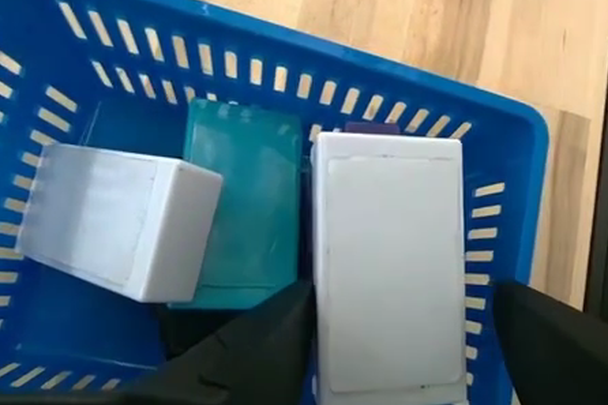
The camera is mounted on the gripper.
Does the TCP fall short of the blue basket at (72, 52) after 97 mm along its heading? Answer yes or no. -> No
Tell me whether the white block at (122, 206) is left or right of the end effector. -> Left
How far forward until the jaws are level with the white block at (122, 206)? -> 0.005 m
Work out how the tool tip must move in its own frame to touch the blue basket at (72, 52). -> Left 0.097 m, up 0.057 m and forward 0.041 m
